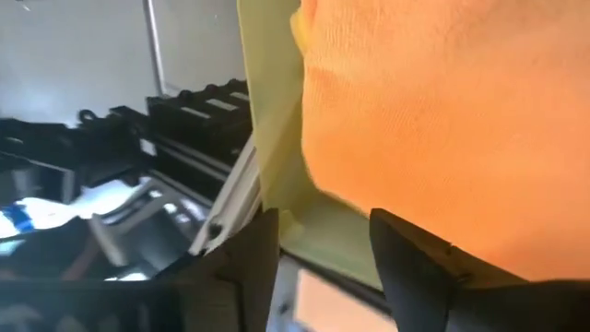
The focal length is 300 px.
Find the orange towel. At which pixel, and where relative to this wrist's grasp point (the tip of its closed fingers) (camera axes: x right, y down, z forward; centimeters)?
(442, 120), offset (7.1, -4.5, 5.6)

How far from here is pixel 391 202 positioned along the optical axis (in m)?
0.201

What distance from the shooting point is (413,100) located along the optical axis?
6.56 inches

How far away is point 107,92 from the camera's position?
6.697 feet

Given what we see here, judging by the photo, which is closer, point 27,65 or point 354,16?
point 354,16

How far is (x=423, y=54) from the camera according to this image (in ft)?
0.501

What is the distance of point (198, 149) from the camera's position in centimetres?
29.8

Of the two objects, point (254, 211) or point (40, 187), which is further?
point (40, 187)

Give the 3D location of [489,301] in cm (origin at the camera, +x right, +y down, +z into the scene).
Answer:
(3.2, 2.2, 4.9)

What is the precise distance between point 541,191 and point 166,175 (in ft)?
1.130

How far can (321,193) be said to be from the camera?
233 mm

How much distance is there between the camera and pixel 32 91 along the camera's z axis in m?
2.742

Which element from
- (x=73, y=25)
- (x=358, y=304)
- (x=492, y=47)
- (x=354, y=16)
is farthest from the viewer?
(x=73, y=25)

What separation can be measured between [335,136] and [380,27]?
0.227ft

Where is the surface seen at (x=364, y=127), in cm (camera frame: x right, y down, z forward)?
(4.3, -2.5, 18.7)

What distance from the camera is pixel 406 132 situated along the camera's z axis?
0.177m

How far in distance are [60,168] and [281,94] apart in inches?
10.02

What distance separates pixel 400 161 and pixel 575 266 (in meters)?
0.101
